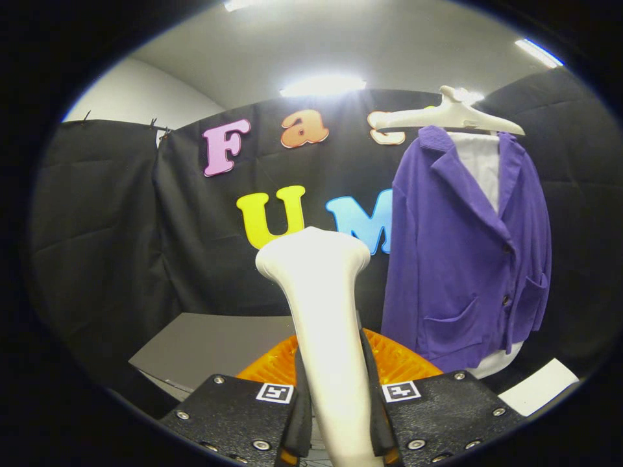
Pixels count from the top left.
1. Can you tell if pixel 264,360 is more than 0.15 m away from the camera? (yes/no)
No
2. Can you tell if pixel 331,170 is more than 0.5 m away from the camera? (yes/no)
Yes
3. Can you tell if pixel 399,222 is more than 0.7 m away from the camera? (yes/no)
No
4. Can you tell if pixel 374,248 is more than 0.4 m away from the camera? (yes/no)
Yes
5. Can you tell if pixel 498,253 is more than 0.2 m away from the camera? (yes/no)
Yes
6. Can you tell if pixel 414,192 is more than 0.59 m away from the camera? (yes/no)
No
